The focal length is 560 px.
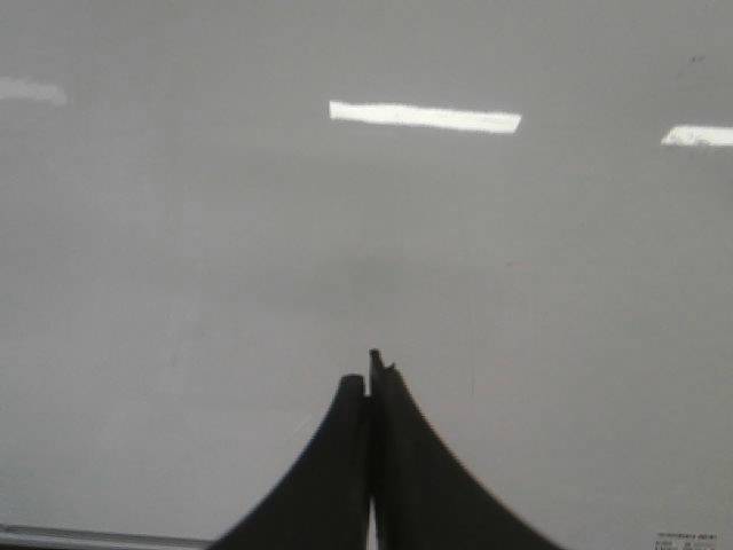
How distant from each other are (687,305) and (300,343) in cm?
27.2

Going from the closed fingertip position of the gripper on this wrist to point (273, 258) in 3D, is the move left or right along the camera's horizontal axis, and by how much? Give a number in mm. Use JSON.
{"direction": "left", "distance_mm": 66}

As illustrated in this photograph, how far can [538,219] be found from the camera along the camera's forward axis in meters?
0.386

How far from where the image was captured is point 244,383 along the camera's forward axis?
41.7 cm

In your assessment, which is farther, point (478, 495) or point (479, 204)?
point (479, 204)

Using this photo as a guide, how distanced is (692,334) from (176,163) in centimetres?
37.6

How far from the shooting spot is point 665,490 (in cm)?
42.1

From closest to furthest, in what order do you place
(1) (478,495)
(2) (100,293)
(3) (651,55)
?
1. (1) (478,495)
2. (3) (651,55)
3. (2) (100,293)

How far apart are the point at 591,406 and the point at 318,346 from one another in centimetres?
20.2

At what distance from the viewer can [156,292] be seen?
1.329 ft

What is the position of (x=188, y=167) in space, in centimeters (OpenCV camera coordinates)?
(-11.9, -6.4, 38.7)

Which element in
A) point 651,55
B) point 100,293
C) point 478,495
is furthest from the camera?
point 100,293

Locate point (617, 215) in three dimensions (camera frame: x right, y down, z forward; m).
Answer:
(0.172, -0.031, 0.384)

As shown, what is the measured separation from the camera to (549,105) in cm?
37.2

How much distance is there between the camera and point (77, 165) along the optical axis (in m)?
0.389

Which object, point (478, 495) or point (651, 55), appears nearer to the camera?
point (478, 495)

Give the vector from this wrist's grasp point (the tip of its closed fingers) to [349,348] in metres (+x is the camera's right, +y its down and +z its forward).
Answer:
(-0.013, 0.031, 0.293)

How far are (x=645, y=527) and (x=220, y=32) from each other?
1.531ft

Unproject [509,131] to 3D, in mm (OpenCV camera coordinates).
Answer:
(97, -87, 376)

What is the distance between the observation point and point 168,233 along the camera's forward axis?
0.396m

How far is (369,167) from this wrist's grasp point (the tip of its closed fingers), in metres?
0.284

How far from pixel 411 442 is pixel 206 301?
1.123ft

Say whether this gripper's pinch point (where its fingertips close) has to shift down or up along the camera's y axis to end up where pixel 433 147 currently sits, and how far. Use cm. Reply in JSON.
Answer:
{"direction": "up", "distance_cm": 10.9}

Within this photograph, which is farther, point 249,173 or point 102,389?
point 102,389

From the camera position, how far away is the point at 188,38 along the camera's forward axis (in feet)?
1.216

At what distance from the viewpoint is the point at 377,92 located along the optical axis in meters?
0.374

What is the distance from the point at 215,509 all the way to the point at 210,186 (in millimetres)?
250
